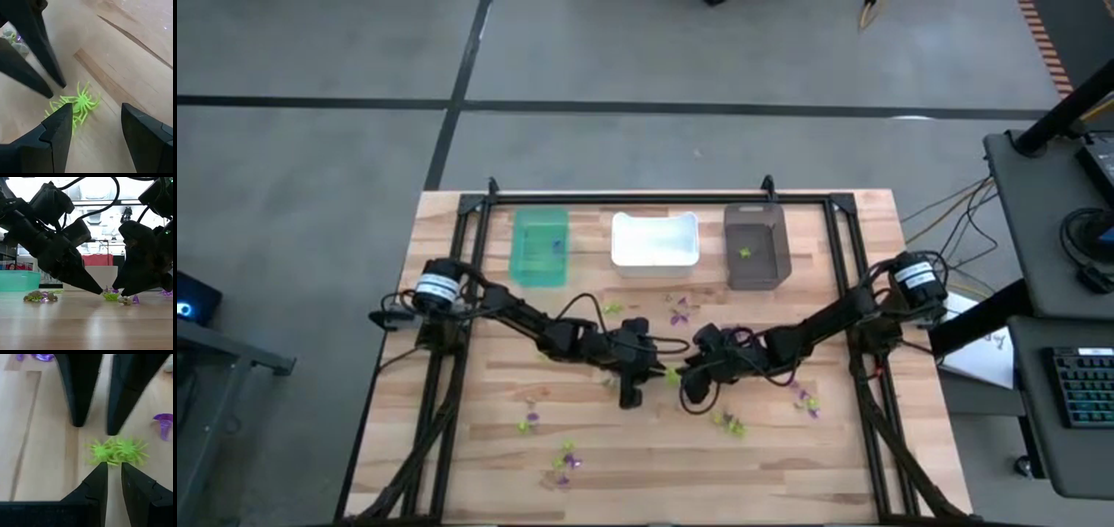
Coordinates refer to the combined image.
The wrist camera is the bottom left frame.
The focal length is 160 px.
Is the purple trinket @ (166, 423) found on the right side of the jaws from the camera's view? Yes.
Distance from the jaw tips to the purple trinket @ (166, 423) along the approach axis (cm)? 4.6 centimetres.
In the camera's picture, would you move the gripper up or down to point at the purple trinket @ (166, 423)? Up.
